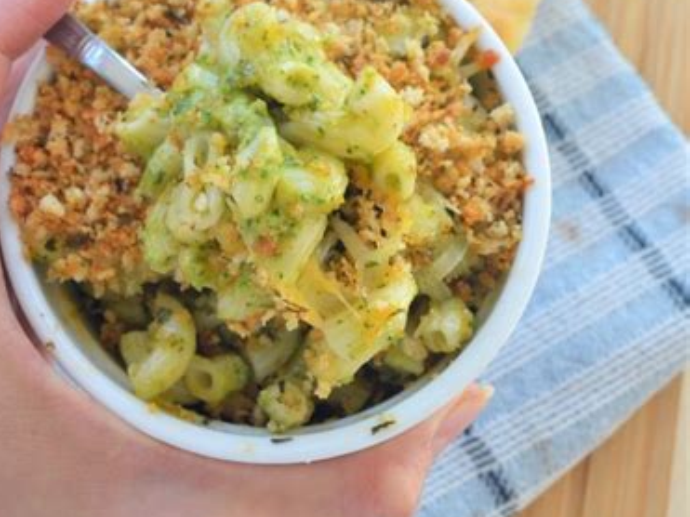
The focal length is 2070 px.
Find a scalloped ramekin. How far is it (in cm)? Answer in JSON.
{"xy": [331, 432], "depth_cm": 41.2}
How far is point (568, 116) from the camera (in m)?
0.531
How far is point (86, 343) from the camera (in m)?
0.424
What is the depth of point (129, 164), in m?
0.422
